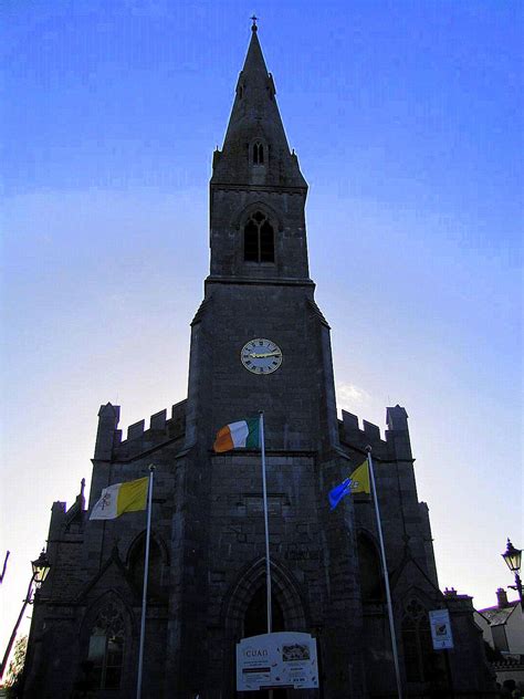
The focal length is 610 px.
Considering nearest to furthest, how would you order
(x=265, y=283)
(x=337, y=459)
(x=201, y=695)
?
(x=201, y=695) < (x=337, y=459) < (x=265, y=283)

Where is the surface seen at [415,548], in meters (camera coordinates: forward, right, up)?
(23.34, 5.85, -7.58)

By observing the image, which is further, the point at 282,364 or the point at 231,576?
the point at 282,364

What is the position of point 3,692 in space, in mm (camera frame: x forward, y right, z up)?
(45438, -19182, -25507)

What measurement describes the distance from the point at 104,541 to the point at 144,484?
3.30 metres

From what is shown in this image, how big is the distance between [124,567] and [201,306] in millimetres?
11369

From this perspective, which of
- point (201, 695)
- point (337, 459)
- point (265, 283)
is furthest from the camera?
point (265, 283)

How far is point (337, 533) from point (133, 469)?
8628 mm

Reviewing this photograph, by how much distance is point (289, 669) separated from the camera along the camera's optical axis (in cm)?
1603

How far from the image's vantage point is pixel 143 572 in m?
22.5

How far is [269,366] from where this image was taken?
86.3 ft

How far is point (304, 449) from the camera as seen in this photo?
2400cm

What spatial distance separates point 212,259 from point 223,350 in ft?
17.8

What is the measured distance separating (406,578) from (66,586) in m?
14.1

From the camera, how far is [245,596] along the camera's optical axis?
20953 mm

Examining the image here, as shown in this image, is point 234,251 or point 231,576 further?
point 234,251

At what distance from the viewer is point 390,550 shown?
23422 mm

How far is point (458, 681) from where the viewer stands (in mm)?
20188

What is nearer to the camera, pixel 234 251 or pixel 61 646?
pixel 61 646

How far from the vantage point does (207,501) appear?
22.4 metres

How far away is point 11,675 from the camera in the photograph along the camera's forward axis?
1742 inches

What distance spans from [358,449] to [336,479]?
3510mm

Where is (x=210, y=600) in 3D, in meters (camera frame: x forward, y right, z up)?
(20.62, -1.73, -8.45)
